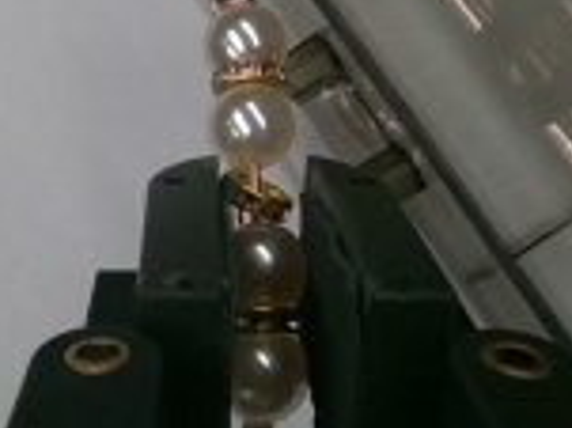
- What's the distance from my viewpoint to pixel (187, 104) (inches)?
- 6.6 in
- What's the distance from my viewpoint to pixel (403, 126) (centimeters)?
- 14.0 cm
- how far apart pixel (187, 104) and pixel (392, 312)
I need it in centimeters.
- 10.4 cm
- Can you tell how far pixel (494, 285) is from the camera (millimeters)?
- 163 mm
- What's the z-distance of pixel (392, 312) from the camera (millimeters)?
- 74 mm
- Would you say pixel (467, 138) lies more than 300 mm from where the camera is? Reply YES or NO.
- NO
